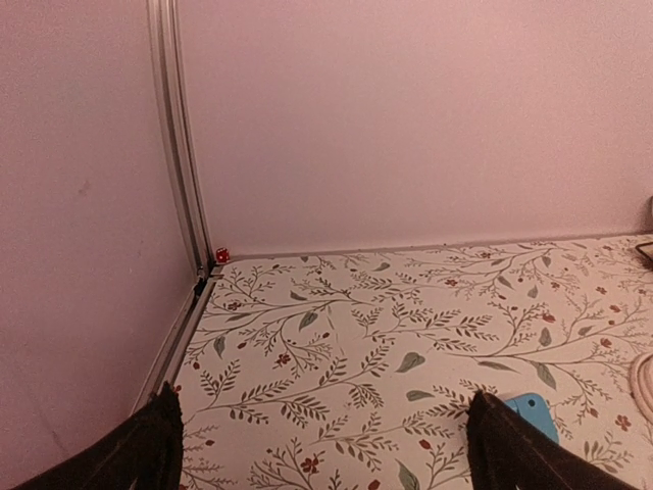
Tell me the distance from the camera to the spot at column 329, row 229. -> It's about 51.0 centimeters away.
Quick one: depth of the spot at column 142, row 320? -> Its depth is about 35.0 centimeters.
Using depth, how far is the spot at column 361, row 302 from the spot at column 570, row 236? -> I get 41.9 centimeters.
